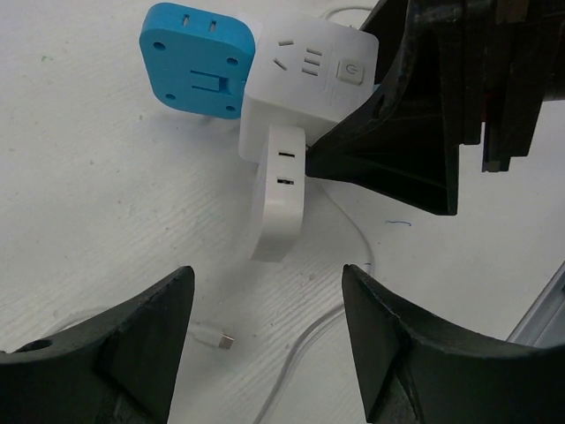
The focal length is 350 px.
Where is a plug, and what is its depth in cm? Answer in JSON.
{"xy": [197, 52], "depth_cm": 16.4}
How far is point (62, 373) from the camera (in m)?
0.062
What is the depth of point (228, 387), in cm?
21.4
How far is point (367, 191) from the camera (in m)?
0.273
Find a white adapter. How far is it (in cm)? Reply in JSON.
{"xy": [311, 79], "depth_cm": 15.8}
